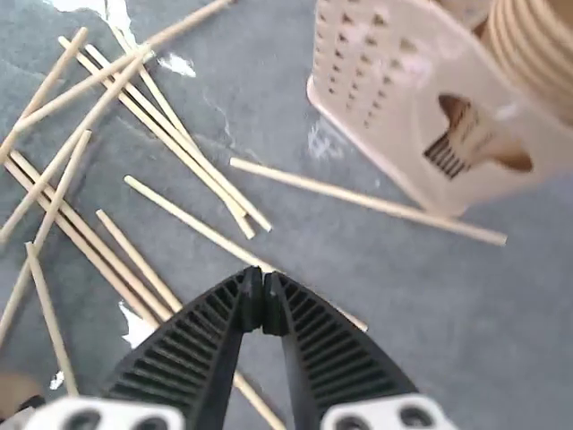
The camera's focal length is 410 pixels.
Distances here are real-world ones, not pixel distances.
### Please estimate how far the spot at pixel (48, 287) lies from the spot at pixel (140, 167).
Roughly 10.4 centimeters.

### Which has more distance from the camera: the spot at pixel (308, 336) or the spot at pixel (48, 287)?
The spot at pixel (48, 287), by depth.

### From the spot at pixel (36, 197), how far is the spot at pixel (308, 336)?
They're about 26.8 centimeters apart.

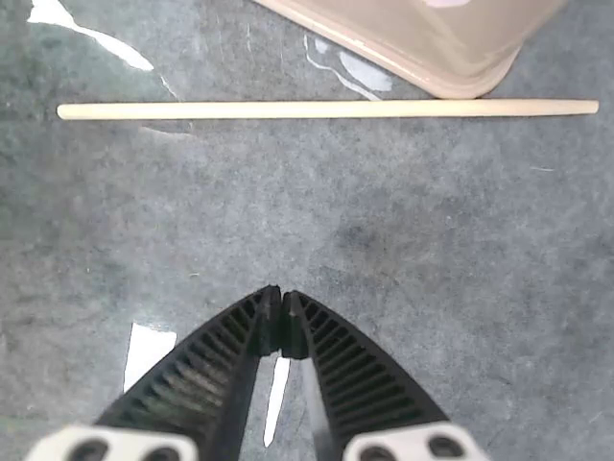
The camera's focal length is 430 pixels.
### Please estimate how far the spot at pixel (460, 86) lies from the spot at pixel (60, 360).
Roughly 18.2 centimeters.

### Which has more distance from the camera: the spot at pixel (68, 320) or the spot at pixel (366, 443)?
The spot at pixel (68, 320), by depth.

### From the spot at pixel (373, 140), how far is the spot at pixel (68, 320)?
They're about 13.6 centimeters apart.

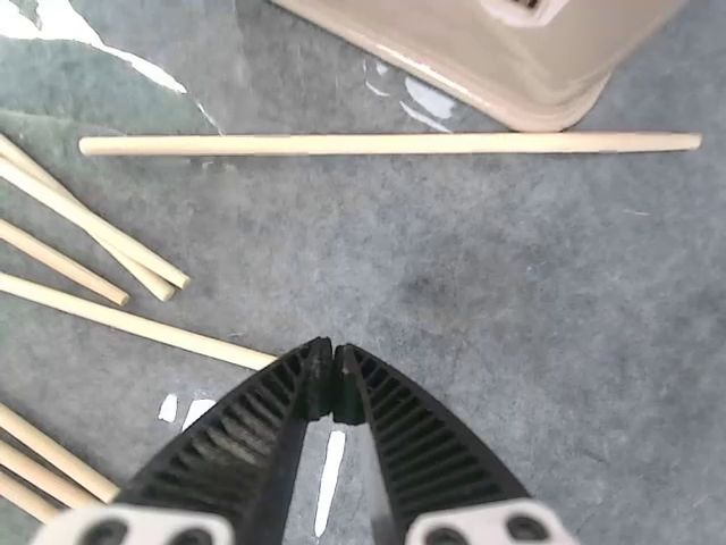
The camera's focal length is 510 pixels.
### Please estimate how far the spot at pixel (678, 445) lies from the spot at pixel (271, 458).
Roughly 13.4 centimeters.

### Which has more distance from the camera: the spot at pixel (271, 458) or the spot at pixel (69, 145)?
The spot at pixel (69, 145), by depth.

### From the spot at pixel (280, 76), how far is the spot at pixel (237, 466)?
They're about 12.7 centimeters apart.

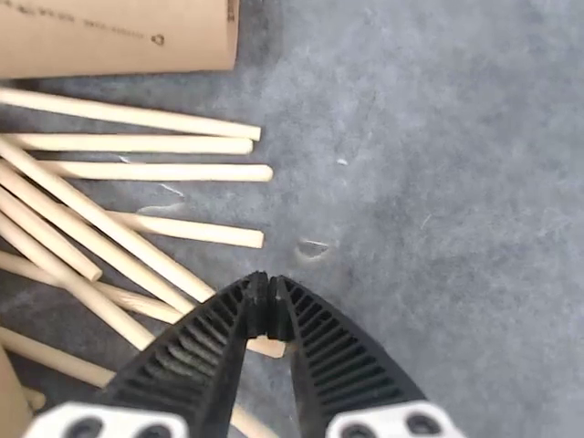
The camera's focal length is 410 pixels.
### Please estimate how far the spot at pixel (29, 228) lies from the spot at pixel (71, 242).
Roughly 1.5 centimeters.

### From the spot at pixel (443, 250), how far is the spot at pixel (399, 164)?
They're about 3.1 centimeters apart.

